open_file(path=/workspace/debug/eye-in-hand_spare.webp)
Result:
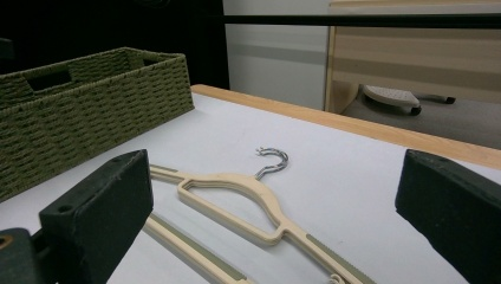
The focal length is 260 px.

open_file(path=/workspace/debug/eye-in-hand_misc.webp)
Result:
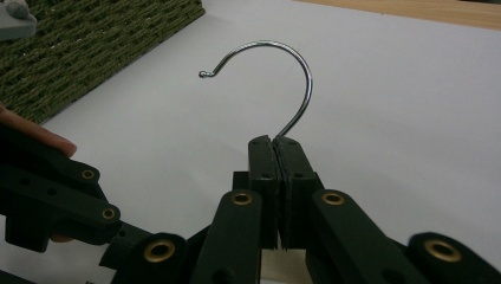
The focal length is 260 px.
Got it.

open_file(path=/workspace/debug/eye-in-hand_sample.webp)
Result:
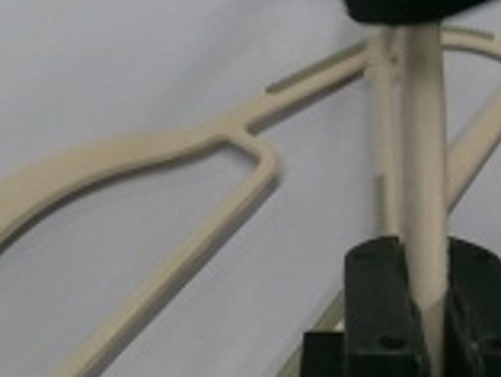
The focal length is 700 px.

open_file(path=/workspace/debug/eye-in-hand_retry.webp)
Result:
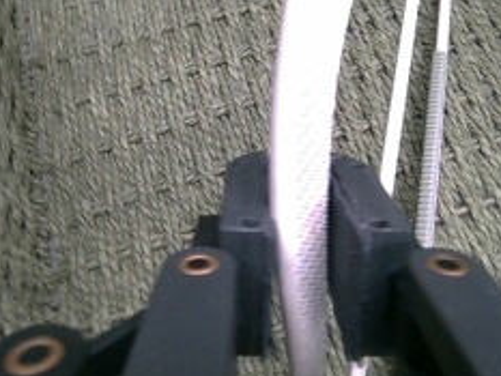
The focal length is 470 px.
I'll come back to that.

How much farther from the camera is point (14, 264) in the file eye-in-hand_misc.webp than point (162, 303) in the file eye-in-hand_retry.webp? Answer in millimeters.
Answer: 108
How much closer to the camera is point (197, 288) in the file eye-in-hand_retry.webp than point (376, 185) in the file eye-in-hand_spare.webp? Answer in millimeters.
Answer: 267
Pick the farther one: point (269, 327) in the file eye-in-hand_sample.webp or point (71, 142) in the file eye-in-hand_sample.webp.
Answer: point (71, 142) in the file eye-in-hand_sample.webp
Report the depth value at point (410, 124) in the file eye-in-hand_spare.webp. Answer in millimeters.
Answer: 1618
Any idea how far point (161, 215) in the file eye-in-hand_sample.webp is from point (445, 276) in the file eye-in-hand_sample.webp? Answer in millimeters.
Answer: 164
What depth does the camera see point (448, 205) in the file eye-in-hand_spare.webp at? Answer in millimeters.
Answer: 72
